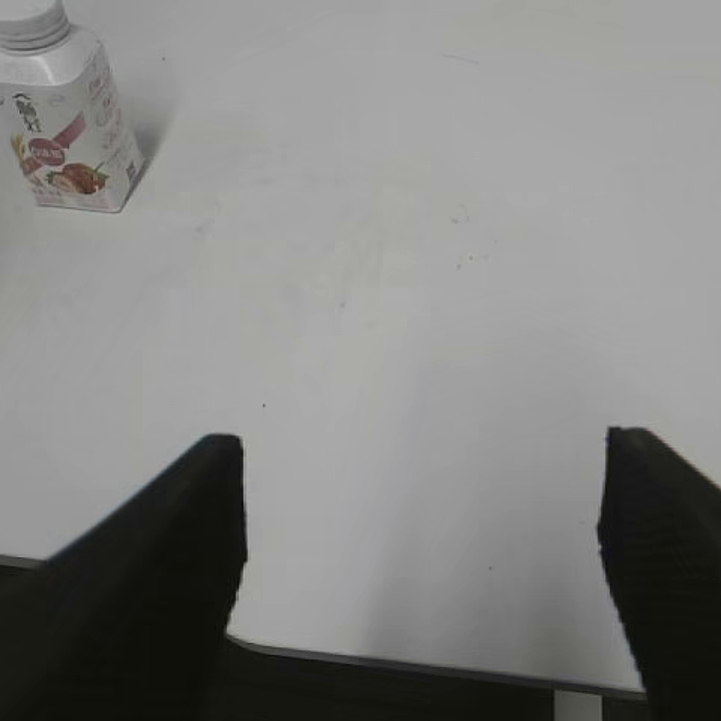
Gripper needs to go left or right to reach the bottle at (x=60, y=122)? Reply in plain English. -> In the photo, the bottle at (x=60, y=122) is found to the left of the gripper.
In the wrist camera image, what side-to-side and up-down translation aligns the tool tip with the cap at (x=24, y=23)? Reply in plain English. -> The sideways and vertical offset from the gripper's axis to the cap at (x=24, y=23) is 17.3 centimetres left and 6.2 centimetres up.
Using the camera on the wrist, should the hand be nudged up or down to point right at the bottle at (x=60, y=122)? Reply in plain English. -> For pointing at the bottle at (x=60, y=122), the required shift in the wrist image is up.
What advance is still needed to bring the fingertips level with the cap at (x=24, y=23)? Reply in plain English. -> In the gripper's forward direction, the gap from the tips to the cap at (x=24, y=23) measures 26.1 centimetres.
